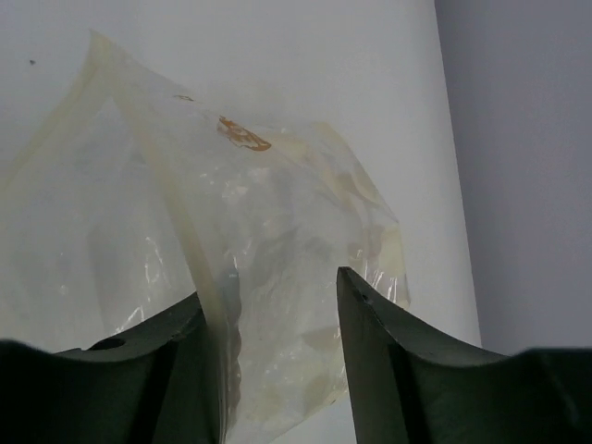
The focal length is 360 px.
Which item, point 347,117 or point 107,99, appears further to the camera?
point 347,117

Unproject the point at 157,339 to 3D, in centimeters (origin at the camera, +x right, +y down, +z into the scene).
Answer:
(-2.9, 2.4, 7.7)

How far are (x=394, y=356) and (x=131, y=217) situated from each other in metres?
0.227

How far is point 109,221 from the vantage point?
9.62 inches

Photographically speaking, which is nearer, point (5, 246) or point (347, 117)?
point (5, 246)

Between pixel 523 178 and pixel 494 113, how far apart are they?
0.096 meters

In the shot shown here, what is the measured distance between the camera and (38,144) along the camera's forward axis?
224 millimetres

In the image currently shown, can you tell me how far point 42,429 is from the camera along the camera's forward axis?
3.9 cm

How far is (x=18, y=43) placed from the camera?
222 mm

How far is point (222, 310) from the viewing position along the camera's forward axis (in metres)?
0.114

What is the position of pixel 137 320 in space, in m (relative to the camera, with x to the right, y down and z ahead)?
(-0.110, 0.066, 0.250)

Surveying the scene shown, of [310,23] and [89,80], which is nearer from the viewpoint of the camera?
[89,80]

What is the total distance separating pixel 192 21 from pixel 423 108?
0.967ft

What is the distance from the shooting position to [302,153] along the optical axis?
13.33 inches

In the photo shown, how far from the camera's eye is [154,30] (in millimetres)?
269

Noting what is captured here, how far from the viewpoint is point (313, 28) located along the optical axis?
0.358 m

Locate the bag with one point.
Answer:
[260, 203]

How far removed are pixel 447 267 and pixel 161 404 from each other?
0.456 m
